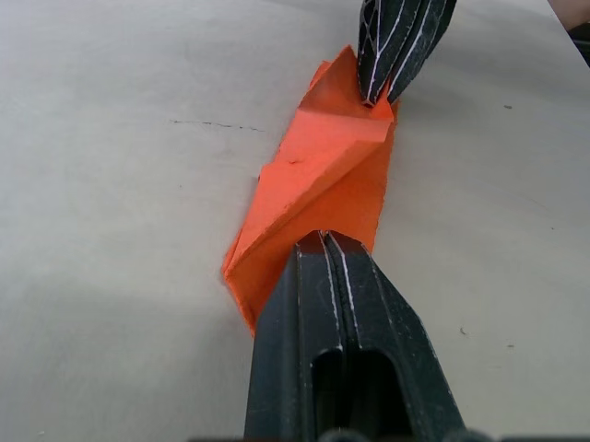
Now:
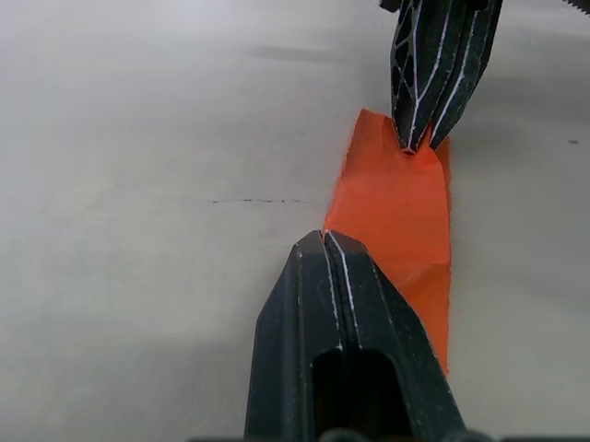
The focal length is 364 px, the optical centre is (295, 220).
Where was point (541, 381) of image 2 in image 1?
[439, 289]
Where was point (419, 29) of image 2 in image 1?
out of view
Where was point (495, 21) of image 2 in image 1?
out of view
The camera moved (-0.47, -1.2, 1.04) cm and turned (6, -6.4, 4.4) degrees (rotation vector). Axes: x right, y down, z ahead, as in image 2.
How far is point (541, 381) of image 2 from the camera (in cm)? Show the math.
Match in image 1: (439, 289)
Lens distortion: small
Without the rotation = (439, 289) rotated by (-6, 6.4, -4.4) degrees = (500, 320)
Disparity in y = 320 - 381 = -61 px
Pixels from centre = 320 - 220 = 100 px
Depth = (focal length * move down - pixels from centre * move ahead) / disparity = (364 * (-1.2) - 100 * 1.04) / (-61) = (-436.8 - 104) / (-61) = -540.8 / (-61) = 8.9 cm
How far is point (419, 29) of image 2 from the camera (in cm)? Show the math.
Match in image 1: out of view, so can't triangulate
Depth by eye ≈ 12.9 cm
